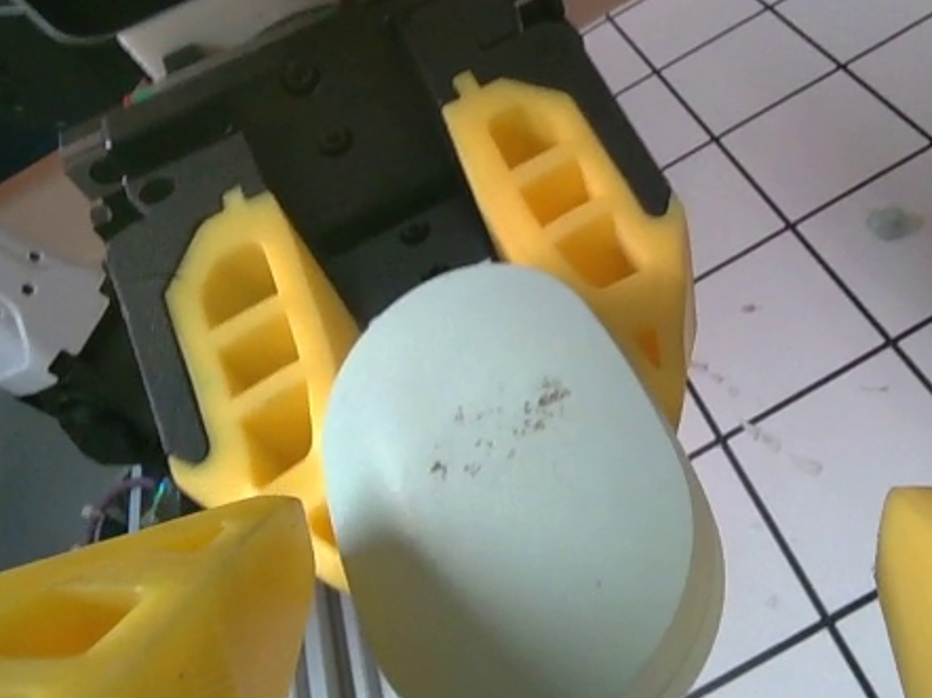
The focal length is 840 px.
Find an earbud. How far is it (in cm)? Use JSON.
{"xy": [886, 222], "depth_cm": 47.3}
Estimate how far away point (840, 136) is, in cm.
52.8
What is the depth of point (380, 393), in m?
0.102
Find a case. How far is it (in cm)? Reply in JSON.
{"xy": [502, 496], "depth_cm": 8.9}
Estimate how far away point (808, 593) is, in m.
0.362
